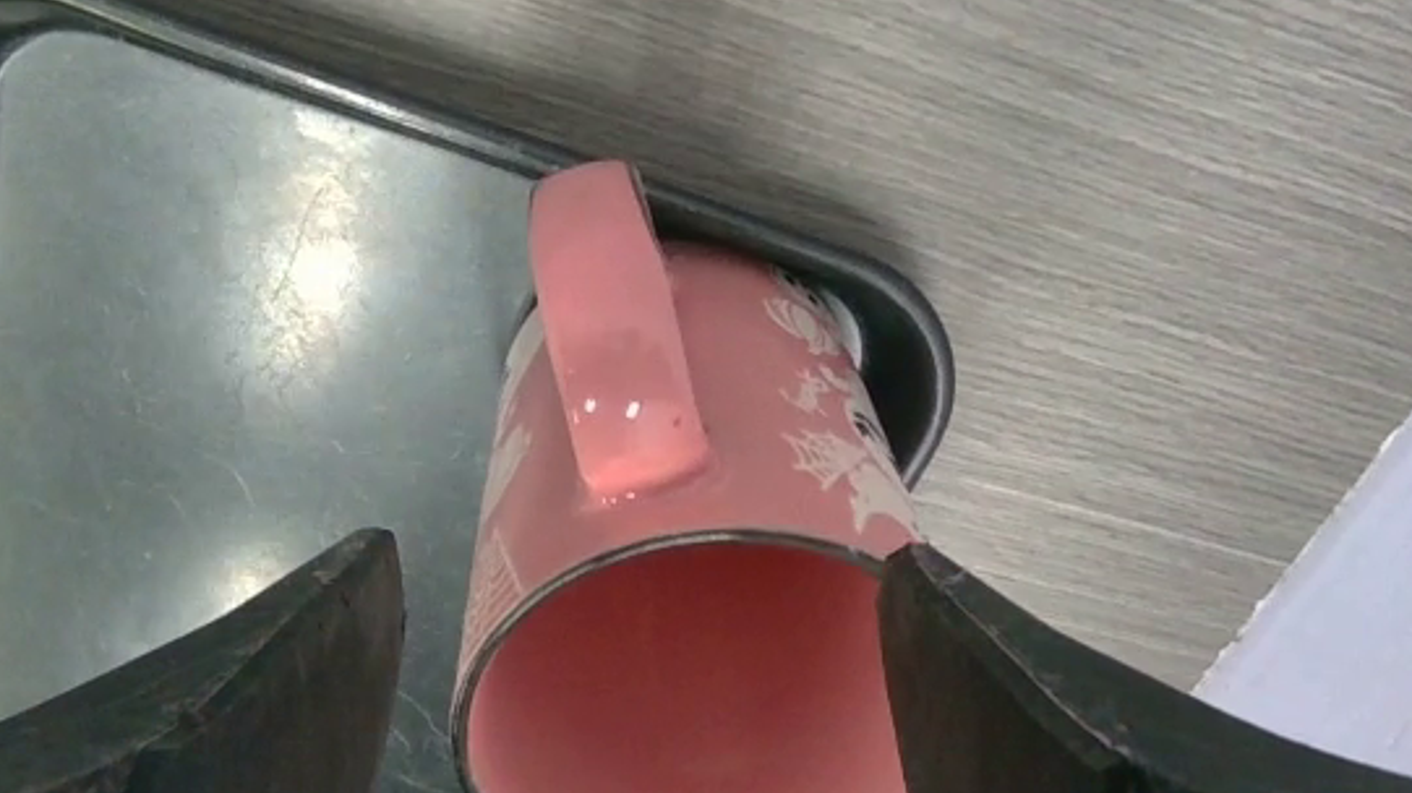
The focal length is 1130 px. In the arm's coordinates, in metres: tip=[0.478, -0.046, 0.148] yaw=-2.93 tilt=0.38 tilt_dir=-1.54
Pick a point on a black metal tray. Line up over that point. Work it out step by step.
Black metal tray: pixel (186, 249)
Going straight down, the gripper lands at: (628, 469)
Gap right in the picture ≈ -0.097 m
Gap up in the picture ≈ -0.005 m (measured parallel to the ground, though from here the point appears above the landing spot)
Picture right, in the arm's axes = (cos(yaw), sin(yaw)) = (cos(-2.93), sin(-2.93)) = (-0.978, -0.210)
Picture up, in the arm's axes = (-sin(yaw), cos(yaw)) = (0.210, -0.978)
Move = gap right × picture right + gap up × picture up = -0.097 × (-0.978, -0.210) + (-0.005) × (0.210, -0.978) = (0.094, 0.025) m
Target = tip + move = (0.478, -0.046) + (0.094, 0.025) = (0.572, -0.021) m
Distance to move = √(0.094² + 0.025²) = 0.097 m
Lined up already (within 0.02 m)? 0.097 ≥ 0.02, so no
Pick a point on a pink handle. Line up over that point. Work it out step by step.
Pink handle: pixel (593, 243)
Going straight down, the gripper lands at: (628, 469)
Gap right in the picture ≈ -0.004 m
Gap up in the picture ≈ 0.030 m
Picture right, in the arm's axes = (cos(yaw), sin(yaw)) = (cos(-2.93), sin(-2.93)) = (-0.978, -0.210)
Picture up, in the arm's axes = (-sin(yaw), cos(yaw)) = (0.210, -0.978)
Move = gap right × picture right + gap up × picture up = -0.004 × (-0.978, -0.210) + 0.030 × (0.210, -0.978) = (0.010, -0.028) m
Target = tip + move = (0.478, -0.046) + (0.010, -0.028) = (0.488, -0.074) m
Distance to move = √(0.010² + (-0.028)²) = 0.030 m
Lined up already (within 0.02 m)? 0.030 ≥ 0.02, so no
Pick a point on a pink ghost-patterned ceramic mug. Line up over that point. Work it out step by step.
Pink ghost-patterned ceramic mug: pixel (669, 713)
Going straight down, the gripper lands at: (628, 469)
Gap right in the picture ≈ 0.009 m
Gap up in the picture ≈ -0.076 m
Picture right, in the arm's axes = (cos(yaw), sin(yaw)) = (cos(-2.93), sin(-2.93)) = (-0.978, -0.210)
Picture up, in the arm's axes = (-sin(yaw), cos(yaw)) = (0.210, -0.978)
Move = gap right × picture right + gap up × picture up = 0.009 × (-0.978, -0.210) + (-0.076) × (0.210, -0.978) = (-0.025, 0.072) m
Target = tip + move = (0.478, -0.046) + (-0.025, 0.072) = (0.453, 0.026) m
Distance to move = √((-0.025)² + 0.072²) = 0.076 m
Lined up already (within 0.02 m)? 0.076 ≥ 0.02, so no
